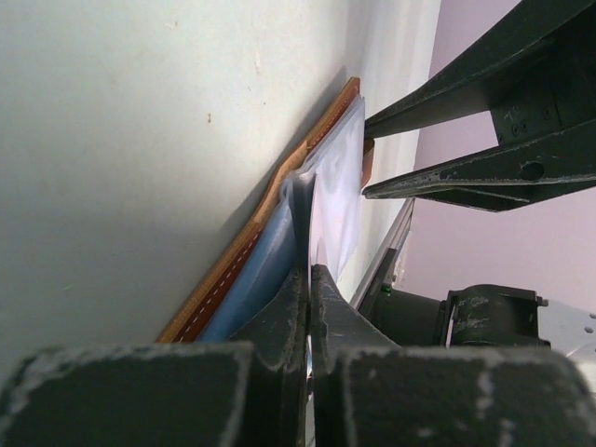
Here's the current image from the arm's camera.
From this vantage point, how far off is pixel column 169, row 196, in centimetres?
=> 8.8 cm
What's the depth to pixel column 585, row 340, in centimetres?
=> 30.5 cm
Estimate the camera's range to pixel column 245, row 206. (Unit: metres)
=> 0.121 m
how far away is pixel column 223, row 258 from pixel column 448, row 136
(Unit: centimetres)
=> 57.9 cm
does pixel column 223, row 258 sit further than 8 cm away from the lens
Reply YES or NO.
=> YES
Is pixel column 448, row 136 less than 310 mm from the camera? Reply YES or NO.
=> NO
